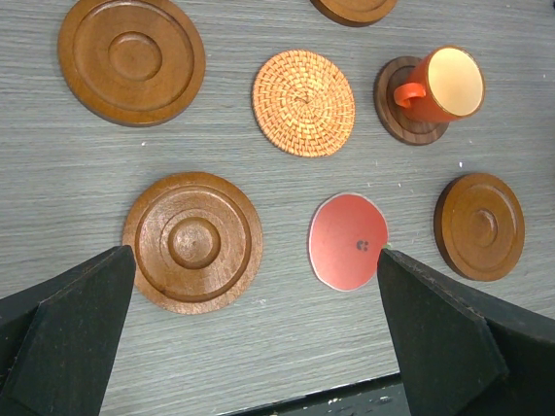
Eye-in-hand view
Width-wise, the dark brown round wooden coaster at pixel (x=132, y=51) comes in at 4.3 inches.
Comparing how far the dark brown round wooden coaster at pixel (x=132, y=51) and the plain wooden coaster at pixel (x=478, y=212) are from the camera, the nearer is the dark brown round wooden coaster.
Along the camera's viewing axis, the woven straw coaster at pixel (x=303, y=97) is 14.6 inches out.
